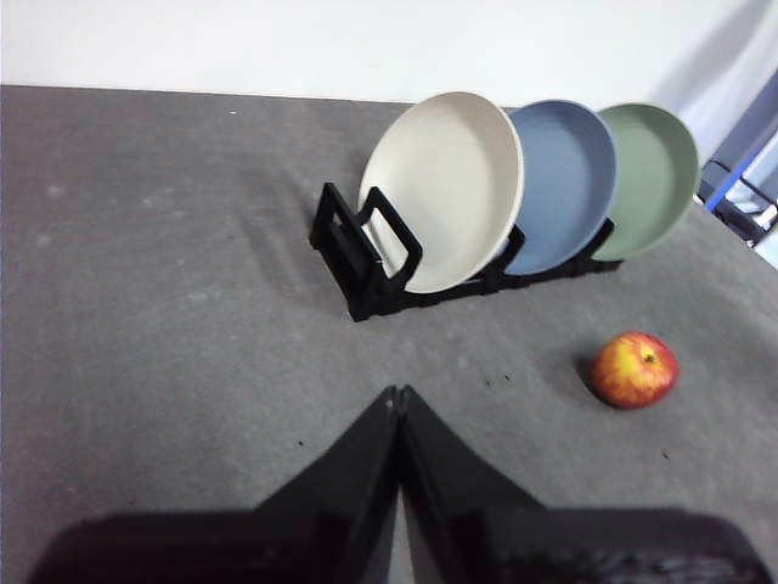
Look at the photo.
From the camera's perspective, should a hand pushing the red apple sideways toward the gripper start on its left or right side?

Right

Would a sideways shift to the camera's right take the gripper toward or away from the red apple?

Toward

